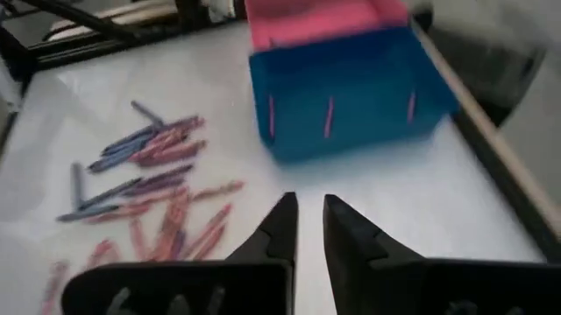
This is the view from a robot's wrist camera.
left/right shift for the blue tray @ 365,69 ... Right 13cm
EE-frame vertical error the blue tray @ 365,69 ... Up 3cm
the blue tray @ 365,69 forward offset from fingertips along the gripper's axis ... 42cm
